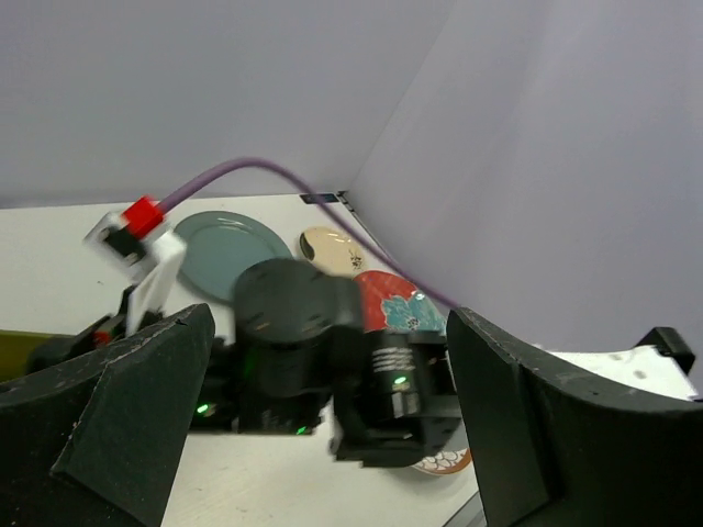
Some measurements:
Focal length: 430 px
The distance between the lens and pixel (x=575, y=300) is 78 centimetres.
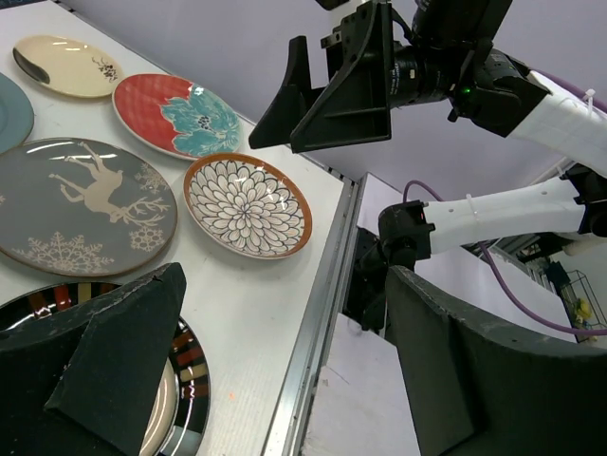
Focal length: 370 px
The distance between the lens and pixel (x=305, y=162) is 76 centimetres.
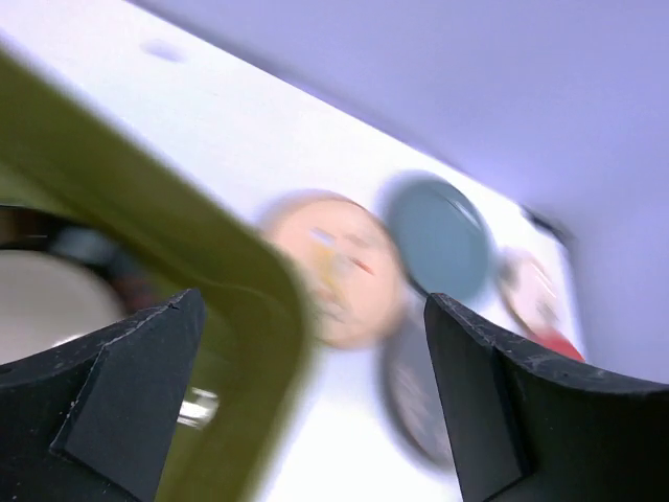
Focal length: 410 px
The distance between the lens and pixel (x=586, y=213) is 86 centimetres.
